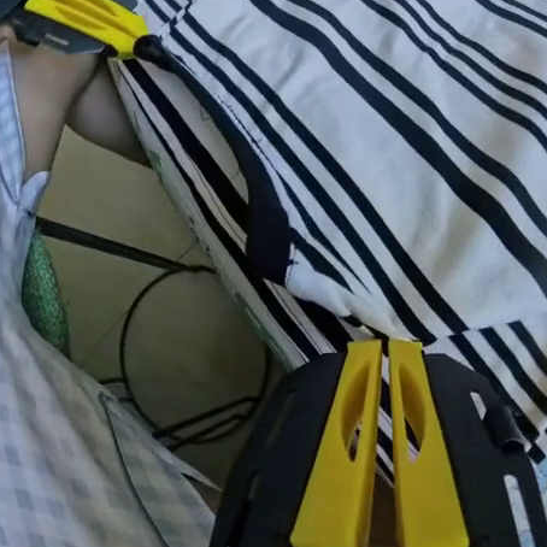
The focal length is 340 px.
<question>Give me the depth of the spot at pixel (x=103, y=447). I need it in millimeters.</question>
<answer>Estimated at 167 millimeters.</answer>
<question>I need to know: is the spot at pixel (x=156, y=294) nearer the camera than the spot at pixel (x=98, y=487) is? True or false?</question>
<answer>false</answer>
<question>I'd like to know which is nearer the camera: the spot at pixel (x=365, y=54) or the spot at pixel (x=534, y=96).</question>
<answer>The spot at pixel (x=534, y=96) is in front.</answer>
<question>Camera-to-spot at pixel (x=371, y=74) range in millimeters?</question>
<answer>Its depth is about 208 millimeters.</answer>
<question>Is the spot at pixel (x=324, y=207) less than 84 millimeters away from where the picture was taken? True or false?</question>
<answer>false</answer>
